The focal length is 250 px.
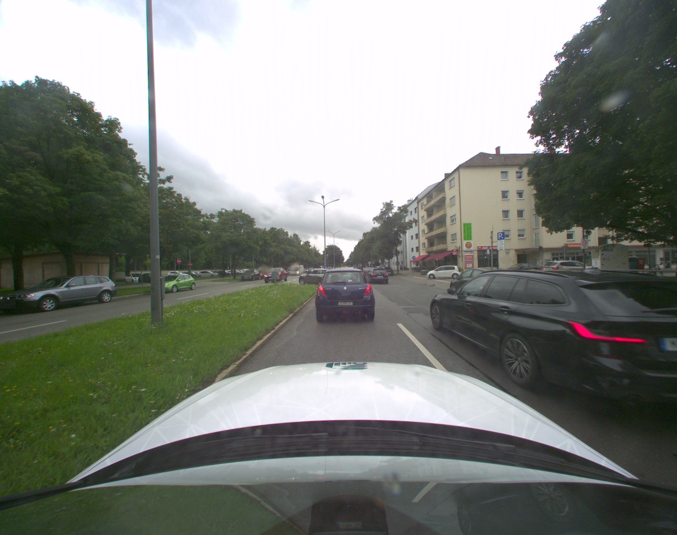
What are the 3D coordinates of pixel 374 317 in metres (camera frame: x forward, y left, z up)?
(7.02, -0.87, -1.40)

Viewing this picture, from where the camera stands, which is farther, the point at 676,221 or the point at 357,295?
the point at 676,221

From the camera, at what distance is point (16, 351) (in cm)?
427

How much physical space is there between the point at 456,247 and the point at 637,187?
23955mm

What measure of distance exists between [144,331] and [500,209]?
1605 inches

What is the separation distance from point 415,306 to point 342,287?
3.94 metres

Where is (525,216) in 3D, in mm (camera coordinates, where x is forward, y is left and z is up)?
(35416, -25482, 6874)

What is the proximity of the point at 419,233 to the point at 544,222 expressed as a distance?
1393 inches

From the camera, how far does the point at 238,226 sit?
3864 cm

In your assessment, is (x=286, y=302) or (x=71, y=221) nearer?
(x=286, y=302)

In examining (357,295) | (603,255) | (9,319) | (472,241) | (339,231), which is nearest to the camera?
(357,295)

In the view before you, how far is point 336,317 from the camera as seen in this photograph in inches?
269

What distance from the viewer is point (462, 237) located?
116ft

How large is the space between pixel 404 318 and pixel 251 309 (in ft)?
15.2

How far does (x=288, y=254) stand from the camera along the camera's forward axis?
211 feet

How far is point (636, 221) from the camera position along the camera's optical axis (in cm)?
2002

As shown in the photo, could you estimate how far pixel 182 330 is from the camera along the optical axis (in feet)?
16.9

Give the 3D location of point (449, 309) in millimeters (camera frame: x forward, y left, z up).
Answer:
(5153, -2159, -866)

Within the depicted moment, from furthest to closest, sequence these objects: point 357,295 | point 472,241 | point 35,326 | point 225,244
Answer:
point 225,244 → point 472,241 → point 35,326 → point 357,295

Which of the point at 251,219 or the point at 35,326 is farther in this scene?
the point at 251,219

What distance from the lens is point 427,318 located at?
23.5ft

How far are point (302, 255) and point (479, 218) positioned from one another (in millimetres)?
54589

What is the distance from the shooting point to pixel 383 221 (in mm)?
39787
